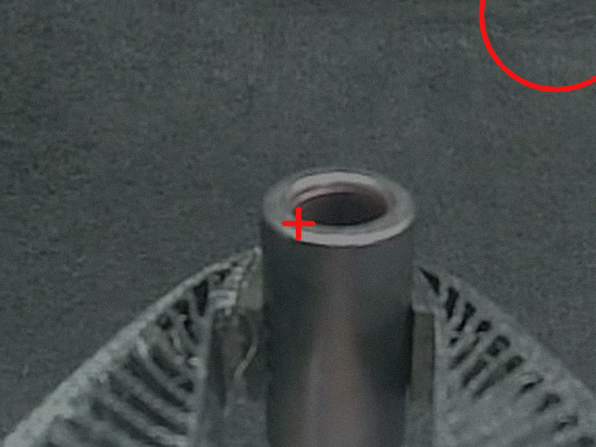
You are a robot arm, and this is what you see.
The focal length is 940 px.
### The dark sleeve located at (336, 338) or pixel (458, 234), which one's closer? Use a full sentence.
In the depth comparison of pixel (458, 234) and the dark sleeve located at (336, 338), the closer one is the dark sleeve located at (336, 338).

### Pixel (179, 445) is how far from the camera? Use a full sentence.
Along the camera's viewing axis, pixel (179, 445) is 9.8 centimetres out.

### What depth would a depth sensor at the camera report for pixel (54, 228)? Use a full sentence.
Pixel (54, 228) is at a depth of 22.8 centimetres.

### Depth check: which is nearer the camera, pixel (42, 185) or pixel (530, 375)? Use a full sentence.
Comparing pixel (42, 185) and pixel (530, 375), the smaller distance from the camera belongs to pixel (530, 375).

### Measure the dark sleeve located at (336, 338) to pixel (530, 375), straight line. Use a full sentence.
The Euclidean distance from the dark sleeve located at (336, 338) to pixel (530, 375) measures 2.5 centimetres.

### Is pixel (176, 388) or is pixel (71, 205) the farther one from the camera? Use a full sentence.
Measured from the camera, the farther of pixel (176, 388) and pixel (71, 205) is pixel (71, 205).

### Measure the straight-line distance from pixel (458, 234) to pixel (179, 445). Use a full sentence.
The straight-line distance between pixel (458, 234) and pixel (179, 445) is 15.7 centimetres.

